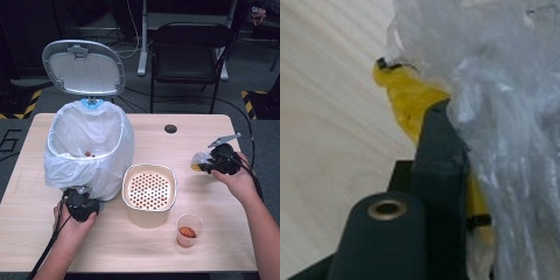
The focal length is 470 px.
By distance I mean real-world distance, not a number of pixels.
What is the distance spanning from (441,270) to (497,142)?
0.98 inches

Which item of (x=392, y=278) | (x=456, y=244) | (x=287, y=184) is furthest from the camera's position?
(x=287, y=184)

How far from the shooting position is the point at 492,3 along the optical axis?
0.10 metres

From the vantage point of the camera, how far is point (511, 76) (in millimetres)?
90

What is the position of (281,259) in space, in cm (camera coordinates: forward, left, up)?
(18.8, 5.2, -4.5)

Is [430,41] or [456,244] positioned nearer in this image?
[456,244]

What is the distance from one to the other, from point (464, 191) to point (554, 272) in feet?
0.07

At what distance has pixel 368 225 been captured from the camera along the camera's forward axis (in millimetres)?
69

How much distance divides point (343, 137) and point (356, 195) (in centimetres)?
2.5

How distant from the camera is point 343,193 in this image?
0.19 m

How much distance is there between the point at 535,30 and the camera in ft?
0.32

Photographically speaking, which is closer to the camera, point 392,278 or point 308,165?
point 392,278

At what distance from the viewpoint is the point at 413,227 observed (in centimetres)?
6.8

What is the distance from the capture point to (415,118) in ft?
0.38

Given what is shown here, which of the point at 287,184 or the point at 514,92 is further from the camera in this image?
the point at 287,184

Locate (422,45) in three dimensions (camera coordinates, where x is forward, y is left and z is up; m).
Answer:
(0.110, -0.001, 0.023)

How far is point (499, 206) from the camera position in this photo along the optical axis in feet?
0.28

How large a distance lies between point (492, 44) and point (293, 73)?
0.448 ft

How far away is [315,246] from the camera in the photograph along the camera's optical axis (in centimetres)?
18.8

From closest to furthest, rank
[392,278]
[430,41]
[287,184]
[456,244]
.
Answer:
[392,278] < [456,244] < [430,41] < [287,184]

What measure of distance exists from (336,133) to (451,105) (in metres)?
0.12

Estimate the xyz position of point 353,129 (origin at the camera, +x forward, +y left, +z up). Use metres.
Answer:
(0.200, 0.027, 0.005)
